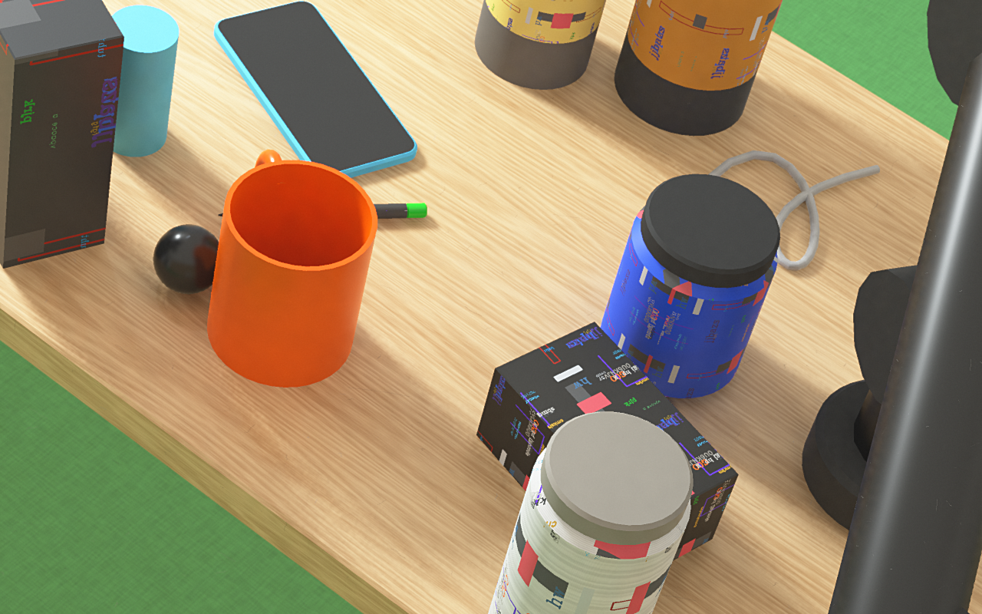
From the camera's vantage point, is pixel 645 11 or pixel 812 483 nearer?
pixel 812 483

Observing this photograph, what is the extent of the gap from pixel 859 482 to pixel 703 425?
10.2 centimetres

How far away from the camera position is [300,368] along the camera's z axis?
137.0 centimetres

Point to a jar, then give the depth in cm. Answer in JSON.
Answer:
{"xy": [693, 282], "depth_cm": 135.7}

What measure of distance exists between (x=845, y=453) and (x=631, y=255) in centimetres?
16.2

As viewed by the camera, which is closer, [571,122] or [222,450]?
[222,450]

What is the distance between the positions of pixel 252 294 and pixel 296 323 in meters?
0.029

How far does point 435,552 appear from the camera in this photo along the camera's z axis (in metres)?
1.322

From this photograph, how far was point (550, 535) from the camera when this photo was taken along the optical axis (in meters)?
1.186

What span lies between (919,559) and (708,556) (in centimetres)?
29.4

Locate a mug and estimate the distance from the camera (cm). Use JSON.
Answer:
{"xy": [281, 301], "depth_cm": 132.9}

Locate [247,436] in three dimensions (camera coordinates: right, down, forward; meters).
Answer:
(-0.133, 0.071, 1.352)

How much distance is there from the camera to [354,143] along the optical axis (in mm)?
1511

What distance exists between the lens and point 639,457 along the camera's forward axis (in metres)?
1.196

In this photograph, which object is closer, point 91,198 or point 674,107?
point 91,198

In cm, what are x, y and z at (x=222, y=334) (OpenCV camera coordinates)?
(-14.9, 1.5, 137.1)

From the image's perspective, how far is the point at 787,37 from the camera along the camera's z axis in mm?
2874

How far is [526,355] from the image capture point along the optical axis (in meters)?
1.349

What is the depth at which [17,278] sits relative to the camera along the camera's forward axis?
139.8cm
